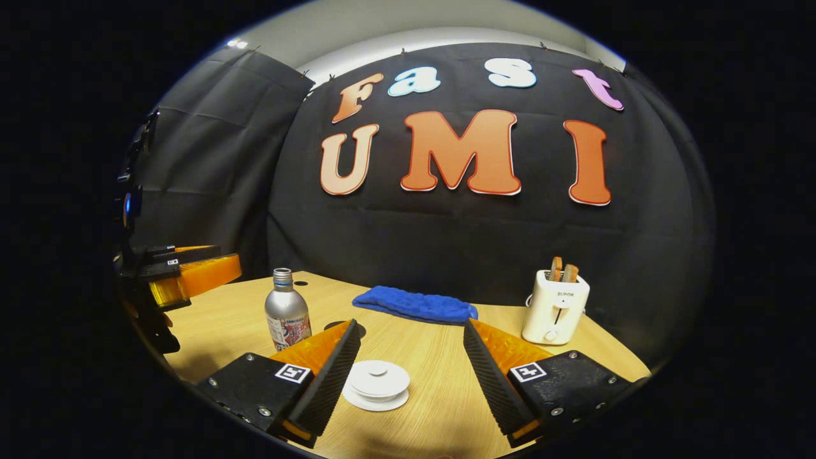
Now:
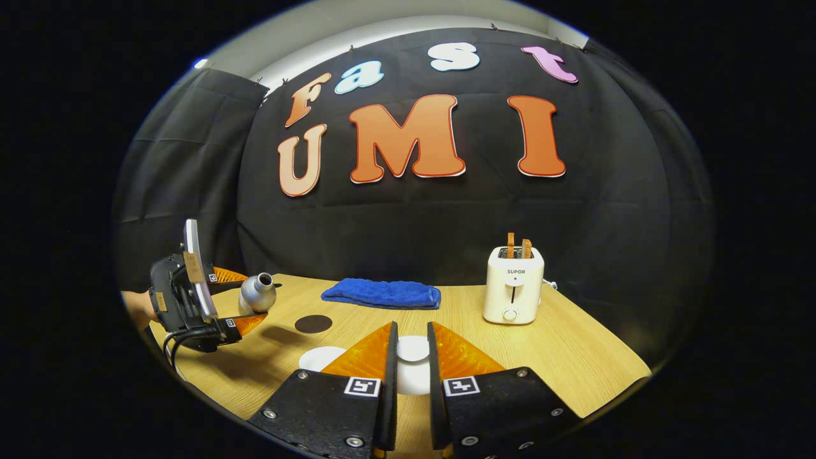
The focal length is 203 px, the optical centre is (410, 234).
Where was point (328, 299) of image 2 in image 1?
[360, 306]
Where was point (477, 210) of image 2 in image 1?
[526, 231]
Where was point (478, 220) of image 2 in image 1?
[525, 241]
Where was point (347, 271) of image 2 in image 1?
[379, 278]
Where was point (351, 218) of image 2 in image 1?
[395, 224]
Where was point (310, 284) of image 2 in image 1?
[339, 287]
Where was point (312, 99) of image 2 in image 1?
[362, 98]
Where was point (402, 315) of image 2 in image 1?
[440, 329]
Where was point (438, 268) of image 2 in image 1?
[477, 285]
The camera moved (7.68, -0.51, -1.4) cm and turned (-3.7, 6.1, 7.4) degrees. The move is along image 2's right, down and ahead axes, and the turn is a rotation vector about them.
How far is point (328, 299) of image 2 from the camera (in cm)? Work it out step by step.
In image 1: (360, 306)
Lens distortion: too large to triangulate
Depth ≈ 57.2 cm
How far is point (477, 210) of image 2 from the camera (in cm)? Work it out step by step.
In image 1: (526, 231)
Lens distortion: too large to triangulate
Depth ≈ 56.0 cm
